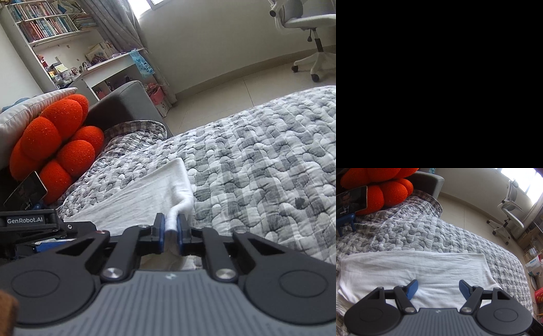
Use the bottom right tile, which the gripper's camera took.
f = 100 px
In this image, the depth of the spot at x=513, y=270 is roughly 28.8 cm.
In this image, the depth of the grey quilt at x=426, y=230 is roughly 24.5 cm.
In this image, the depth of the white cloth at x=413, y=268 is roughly 17.0 cm.
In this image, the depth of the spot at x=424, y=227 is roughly 24.7 cm.
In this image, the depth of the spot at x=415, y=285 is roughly 12.2 cm.
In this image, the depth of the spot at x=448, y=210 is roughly 133.0 cm.
